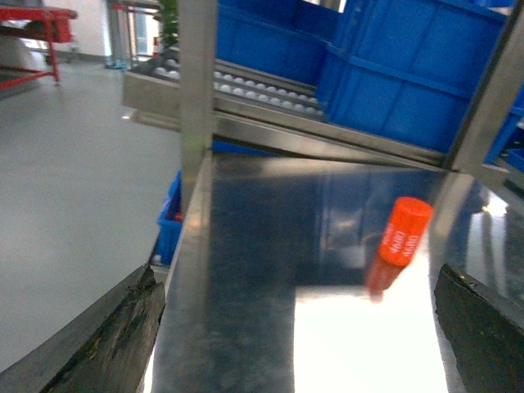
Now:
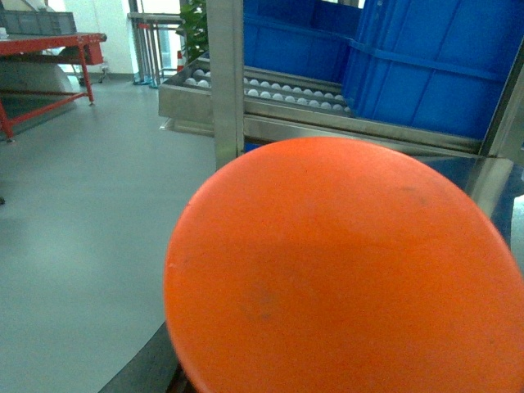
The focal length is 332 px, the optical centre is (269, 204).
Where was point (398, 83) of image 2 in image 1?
[371, 92]
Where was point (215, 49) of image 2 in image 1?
[186, 40]
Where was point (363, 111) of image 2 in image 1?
[336, 117]
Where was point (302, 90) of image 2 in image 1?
[276, 90]
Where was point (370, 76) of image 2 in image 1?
[344, 82]
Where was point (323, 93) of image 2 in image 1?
[298, 95]
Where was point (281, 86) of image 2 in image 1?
[255, 84]
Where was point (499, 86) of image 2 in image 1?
[465, 103]
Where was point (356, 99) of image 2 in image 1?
[329, 104]
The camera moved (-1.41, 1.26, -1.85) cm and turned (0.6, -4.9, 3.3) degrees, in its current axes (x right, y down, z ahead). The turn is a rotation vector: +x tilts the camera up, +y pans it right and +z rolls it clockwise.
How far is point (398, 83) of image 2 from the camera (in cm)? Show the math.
In image 1: (371, 92)
Lens distortion: small
Corrected for the turn = (371, 92) rotated by (-0.6, 4.9, -3.3) degrees = (396, 86)
Parallax in y = 86 - 83 = 3 px, too small to triangulate
Estimated depth: about 77.0 cm
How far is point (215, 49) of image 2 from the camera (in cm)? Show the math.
In image 1: (186, 40)
Lens distortion: small
Corrected for the turn = (186, 40) rotated by (-0.6, 4.9, -3.3) degrees = (207, 51)
Parallax in x = 207 - 215 = -8 px, too small to triangulate
Estimated depth: about 63.4 cm
